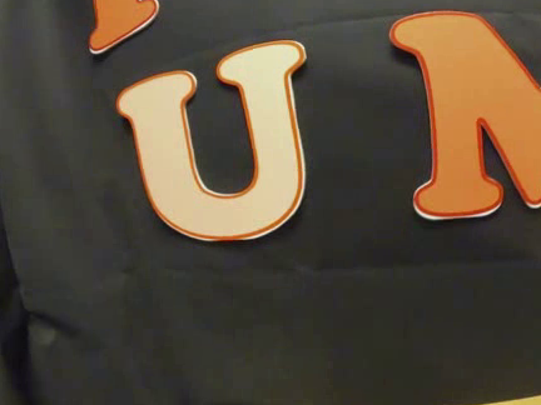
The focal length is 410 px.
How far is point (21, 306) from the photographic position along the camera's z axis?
0.63 meters

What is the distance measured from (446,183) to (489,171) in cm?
6.1

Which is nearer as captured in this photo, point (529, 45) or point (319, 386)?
point (529, 45)

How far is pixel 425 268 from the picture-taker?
20.15 inches

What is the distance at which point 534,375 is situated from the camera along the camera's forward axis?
48.8 cm

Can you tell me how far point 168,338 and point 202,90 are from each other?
1.514 ft

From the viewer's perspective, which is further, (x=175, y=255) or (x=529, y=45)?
(x=175, y=255)

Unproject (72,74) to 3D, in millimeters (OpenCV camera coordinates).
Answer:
(-346, -271, 615)

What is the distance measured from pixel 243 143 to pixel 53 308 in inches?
18.77

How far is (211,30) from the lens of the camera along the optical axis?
1.818 feet

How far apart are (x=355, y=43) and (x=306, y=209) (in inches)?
10.65

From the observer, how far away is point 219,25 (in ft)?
1.80

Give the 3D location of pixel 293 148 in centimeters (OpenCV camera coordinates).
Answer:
(3.0, -8.5, 53.8)

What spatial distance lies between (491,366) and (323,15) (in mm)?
645

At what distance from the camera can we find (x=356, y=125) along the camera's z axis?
0.51 meters

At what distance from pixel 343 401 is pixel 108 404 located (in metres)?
0.46

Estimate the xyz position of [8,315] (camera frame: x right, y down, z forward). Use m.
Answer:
(-0.484, 0.207, 0.589)

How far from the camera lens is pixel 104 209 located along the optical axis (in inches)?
24.87

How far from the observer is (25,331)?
2.039ft

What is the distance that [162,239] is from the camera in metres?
0.61
